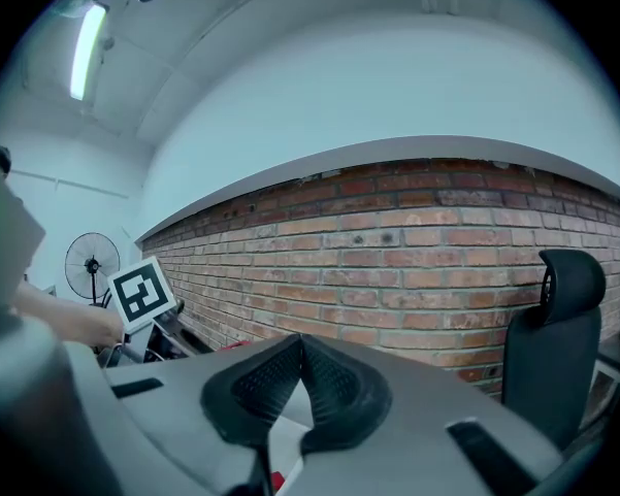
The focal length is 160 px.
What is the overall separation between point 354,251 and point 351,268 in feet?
0.173

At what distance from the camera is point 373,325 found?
1.329ft

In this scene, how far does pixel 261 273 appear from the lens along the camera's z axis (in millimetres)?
585

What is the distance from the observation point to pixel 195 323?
0.777 m

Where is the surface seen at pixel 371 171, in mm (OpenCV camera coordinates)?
(196, -241, 449)

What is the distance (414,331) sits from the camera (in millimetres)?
357

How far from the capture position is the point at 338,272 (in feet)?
1.527

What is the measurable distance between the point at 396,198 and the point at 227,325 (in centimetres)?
86.3

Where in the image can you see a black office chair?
[556,326]

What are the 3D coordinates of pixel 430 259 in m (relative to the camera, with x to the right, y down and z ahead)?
(0.327, 0.029, 0.364)

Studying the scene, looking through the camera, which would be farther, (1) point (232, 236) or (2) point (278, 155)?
(1) point (232, 236)

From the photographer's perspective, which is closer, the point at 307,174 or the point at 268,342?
the point at 268,342

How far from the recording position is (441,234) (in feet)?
1.170

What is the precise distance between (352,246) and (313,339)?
39.1cm

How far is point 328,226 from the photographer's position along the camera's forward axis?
0.494 metres

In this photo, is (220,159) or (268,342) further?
(220,159)

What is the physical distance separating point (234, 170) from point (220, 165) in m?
0.120

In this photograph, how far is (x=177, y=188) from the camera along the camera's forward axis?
742 millimetres
